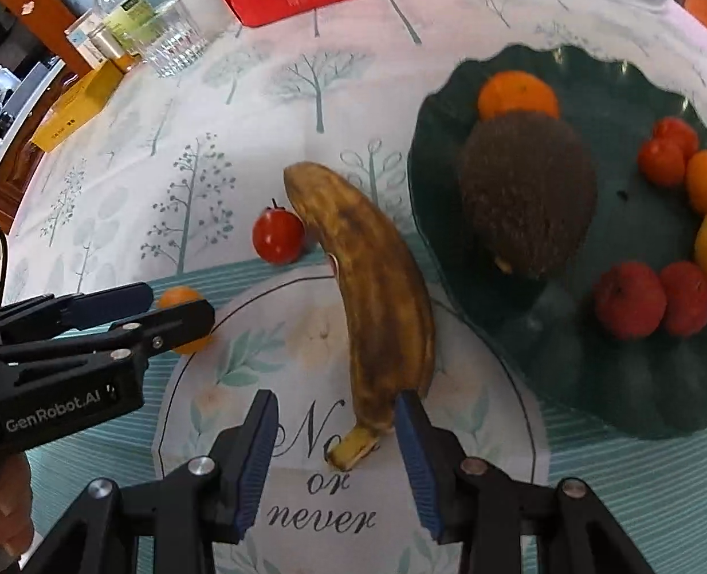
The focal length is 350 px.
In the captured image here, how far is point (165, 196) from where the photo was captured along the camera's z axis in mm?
237

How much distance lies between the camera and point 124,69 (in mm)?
406

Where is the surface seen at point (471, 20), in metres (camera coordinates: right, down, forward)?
(0.110, -0.242, 0.236)

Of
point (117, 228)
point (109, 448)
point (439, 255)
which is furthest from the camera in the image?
point (117, 228)

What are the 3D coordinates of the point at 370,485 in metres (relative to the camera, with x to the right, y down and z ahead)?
(0.009, 0.086, 0.136)

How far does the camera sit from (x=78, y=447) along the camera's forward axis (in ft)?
0.588

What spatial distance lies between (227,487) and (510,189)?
0.128m

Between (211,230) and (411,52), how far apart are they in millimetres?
206

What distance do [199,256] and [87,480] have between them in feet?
0.613

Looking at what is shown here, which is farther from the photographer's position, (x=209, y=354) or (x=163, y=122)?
(x=163, y=122)

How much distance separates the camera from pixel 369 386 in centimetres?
12.8

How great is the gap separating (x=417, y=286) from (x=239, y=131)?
195 mm

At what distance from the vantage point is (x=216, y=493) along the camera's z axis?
67mm

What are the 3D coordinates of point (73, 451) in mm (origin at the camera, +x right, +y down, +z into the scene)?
(-212, 122, 179)

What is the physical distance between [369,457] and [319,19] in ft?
1.281

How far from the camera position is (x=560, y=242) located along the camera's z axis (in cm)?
11.4

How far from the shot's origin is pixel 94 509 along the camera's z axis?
4.9cm

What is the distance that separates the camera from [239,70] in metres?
0.284

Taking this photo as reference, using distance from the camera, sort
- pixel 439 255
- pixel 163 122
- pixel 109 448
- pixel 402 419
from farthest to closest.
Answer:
pixel 163 122, pixel 109 448, pixel 439 255, pixel 402 419

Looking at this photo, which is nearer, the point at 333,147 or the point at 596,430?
the point at 596,430

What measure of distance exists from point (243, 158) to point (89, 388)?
191mm

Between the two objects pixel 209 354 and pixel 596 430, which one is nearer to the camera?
pixel 596 430

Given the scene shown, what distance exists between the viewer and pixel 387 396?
0.125 meters
